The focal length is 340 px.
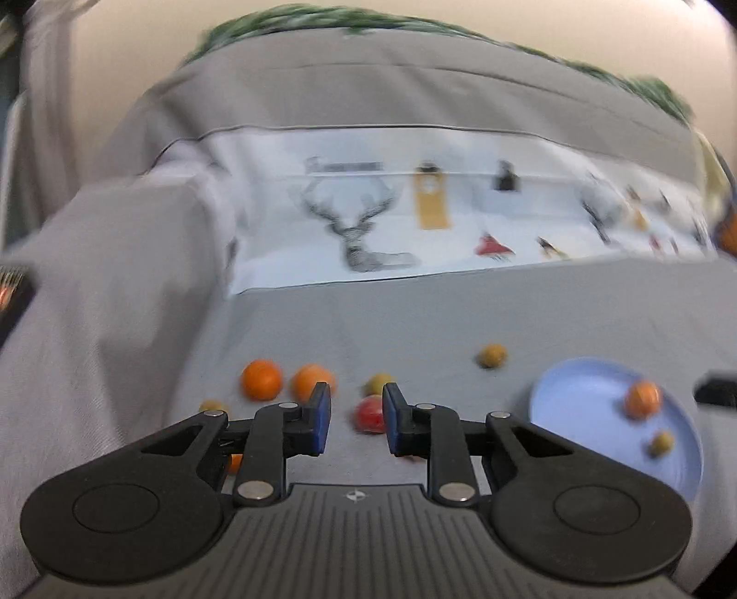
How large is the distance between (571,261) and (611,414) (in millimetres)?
413

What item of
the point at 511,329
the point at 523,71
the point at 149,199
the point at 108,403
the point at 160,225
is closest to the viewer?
the point at 108,403

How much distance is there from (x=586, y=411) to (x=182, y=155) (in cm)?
67.8

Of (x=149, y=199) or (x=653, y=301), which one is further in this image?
(x=653, y=301)

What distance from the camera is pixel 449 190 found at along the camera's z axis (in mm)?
610

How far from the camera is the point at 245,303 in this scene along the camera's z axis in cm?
44.8

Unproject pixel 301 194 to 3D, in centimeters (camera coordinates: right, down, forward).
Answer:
(-9.8, -19.1, 55.0)

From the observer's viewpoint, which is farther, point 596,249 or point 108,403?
point 596,249

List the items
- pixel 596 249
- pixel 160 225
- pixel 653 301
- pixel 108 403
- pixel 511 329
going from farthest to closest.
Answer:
pixel 596 249
pixel 653 301
pixel 511 329
pixel 160 225
pixel 108 403

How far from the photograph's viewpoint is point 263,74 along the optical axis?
0.49m

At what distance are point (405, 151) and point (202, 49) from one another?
501 mm

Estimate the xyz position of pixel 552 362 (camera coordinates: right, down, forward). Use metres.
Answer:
(0.218, 0.062, 0.342)

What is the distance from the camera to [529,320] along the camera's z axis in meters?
0.42

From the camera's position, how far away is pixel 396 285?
1.622 ft

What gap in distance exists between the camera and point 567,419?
0.873 ft

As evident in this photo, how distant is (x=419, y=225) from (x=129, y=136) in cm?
59.1

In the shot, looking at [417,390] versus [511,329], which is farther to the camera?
[511,329]

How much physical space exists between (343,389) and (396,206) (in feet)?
1.29

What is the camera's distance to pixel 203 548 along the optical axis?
4.2 cm

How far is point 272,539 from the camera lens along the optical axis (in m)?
0.05

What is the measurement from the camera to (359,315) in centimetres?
42.5

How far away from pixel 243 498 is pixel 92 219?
270 mm

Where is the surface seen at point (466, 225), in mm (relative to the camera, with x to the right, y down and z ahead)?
(205, -158, 621)
